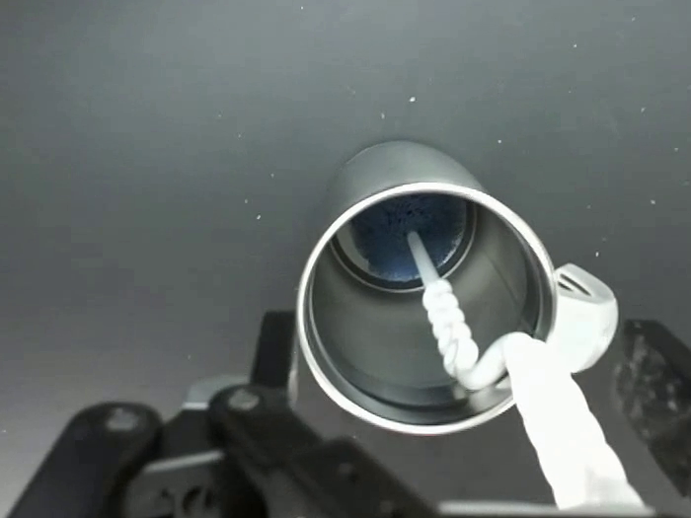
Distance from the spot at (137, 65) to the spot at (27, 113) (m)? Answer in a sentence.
The 3D distance between the spot at (27, 113) and the spot at (137, 65) comes to 0.079 m.
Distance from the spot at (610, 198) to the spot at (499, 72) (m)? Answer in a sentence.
The 3D distance between the spot at (499, 72) and the spot at (610, 198) comes to 0.106 m.
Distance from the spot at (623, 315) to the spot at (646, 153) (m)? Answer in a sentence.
The 3D distance between the spot at (646, 153) and the spot at (623, 315) comes to 0.103 m.
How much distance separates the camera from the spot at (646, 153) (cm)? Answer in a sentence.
The spot at (646, 153) sits 45.2 cm from the camera.
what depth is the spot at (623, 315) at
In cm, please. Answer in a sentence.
The spot at (623, 315) is at a depth of 47.2 cm.
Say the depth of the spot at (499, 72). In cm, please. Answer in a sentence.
In camera coordinates, the spot at (499, 72) has a depth of 44.5 cm.
